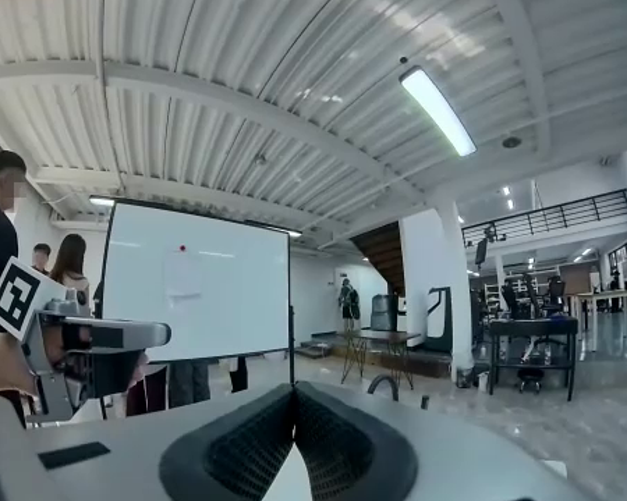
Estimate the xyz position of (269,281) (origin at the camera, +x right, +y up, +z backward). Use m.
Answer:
(-0.317, -0.224, -1.497)

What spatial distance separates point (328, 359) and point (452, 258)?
120.75 inches

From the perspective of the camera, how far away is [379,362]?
3.484m

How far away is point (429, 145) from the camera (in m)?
2.341

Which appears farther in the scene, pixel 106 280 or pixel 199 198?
pixel 199 198

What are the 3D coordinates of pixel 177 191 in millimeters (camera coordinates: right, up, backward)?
(-1969, 922, -2755)

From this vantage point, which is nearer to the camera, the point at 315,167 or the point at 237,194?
the point at 315,167

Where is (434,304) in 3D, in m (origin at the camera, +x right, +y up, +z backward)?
(2.102, -0.879, -3.362)

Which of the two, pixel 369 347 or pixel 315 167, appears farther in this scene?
pixel 369 347

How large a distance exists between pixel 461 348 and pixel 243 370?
9.599 ft

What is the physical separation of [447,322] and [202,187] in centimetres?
439.0

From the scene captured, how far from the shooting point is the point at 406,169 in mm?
2848

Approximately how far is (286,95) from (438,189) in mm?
2681

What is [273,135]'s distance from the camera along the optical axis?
7.204 feet

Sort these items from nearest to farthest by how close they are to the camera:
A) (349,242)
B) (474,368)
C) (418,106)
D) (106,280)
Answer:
(106,280), (418,106), (474,368), (349,242)

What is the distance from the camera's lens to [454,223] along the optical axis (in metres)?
2.943

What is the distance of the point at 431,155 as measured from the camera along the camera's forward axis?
251.4 cm

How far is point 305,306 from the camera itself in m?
5.068

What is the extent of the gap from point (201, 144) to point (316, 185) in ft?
5.663

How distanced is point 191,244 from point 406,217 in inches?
147.69

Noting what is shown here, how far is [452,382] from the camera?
2391 millimetres

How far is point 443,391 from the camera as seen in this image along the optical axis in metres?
2.144

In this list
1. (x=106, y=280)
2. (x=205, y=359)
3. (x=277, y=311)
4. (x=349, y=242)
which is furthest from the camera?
(x=349, y=242)
